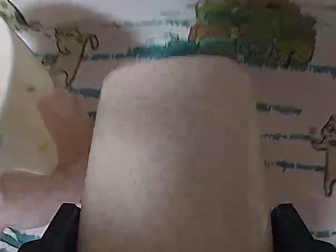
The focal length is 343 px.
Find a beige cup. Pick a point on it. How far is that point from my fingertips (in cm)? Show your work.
Where the fingertips would meet: pixel (180, 213), depth: about 12.9 cm
Beige cup: pixel (175, 190), depth: about 10.6 cm
Forward = object depth - fingertip depth = 10.6 - 12.9 = -2.3 cm
Right of the fingertips: about -0.2 cm
Down from the fingertips: about -1.5 cm
Straight-line distance = sqrt(forward^2 + right^2 + down^2) = sqrt((-2.3)^2 + (-0.2)^2 + (-1.5)^2) = 2.8 cm
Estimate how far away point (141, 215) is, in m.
0.10
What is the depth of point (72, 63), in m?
0.22
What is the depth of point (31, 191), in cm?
13.1
